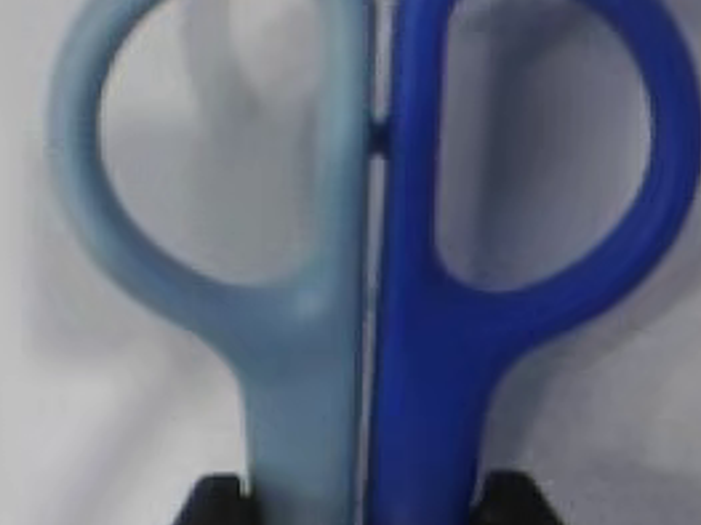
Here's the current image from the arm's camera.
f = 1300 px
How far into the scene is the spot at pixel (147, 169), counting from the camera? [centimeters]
Roughly 13.0 centimeters.
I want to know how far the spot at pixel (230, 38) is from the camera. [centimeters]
Its depth is about 12.5 centimeters.
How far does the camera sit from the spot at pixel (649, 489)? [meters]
Close to 0.130 meters.
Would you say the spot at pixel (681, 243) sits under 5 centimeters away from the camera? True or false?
False.
